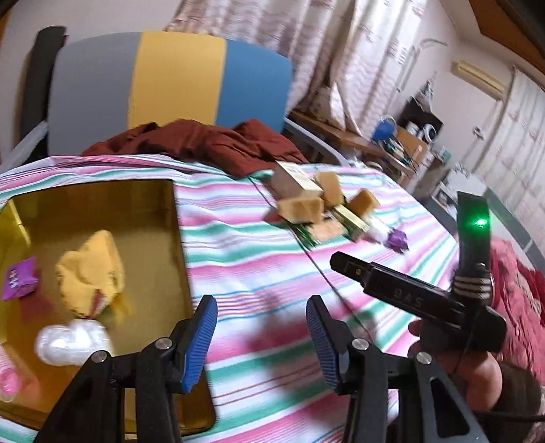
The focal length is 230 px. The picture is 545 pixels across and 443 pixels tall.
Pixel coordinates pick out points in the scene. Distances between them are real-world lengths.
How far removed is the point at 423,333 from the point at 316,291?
0.155m

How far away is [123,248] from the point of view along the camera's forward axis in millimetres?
225

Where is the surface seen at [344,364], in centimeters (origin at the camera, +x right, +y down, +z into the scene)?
(2.6, 5.0, 6.6)

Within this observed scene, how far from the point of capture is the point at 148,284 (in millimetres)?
204

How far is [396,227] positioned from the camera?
0.515 metres

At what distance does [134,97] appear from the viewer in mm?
664

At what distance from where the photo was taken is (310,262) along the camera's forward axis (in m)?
0.308

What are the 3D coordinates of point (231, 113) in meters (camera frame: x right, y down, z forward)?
(-0.179, -0.489, 0.930)

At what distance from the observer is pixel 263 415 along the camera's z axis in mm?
138

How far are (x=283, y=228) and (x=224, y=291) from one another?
0.153 metres

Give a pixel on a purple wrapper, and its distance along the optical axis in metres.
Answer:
(397,238), 0.423 metres

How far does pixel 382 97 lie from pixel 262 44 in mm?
1078

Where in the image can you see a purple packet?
[21,282]

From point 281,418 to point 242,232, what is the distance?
0.233 m

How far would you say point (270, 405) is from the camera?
0.147m

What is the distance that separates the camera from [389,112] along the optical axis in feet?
6.067

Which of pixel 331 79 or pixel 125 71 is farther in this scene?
pixel 331 79

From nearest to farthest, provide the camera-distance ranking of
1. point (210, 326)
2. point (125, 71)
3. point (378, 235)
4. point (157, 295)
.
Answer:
point (210, 326)
point (157, 295)
point (378, 235)
point (125, 71)

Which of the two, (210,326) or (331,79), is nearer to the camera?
(210,326)
